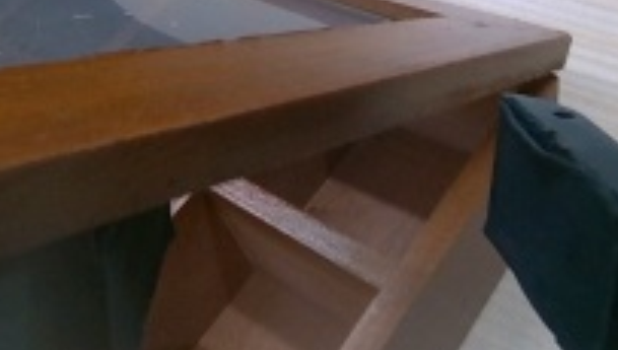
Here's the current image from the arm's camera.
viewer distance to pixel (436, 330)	16 cm.
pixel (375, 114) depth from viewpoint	10 cm.
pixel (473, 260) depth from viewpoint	17 cm.
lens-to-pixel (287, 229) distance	16 cm.
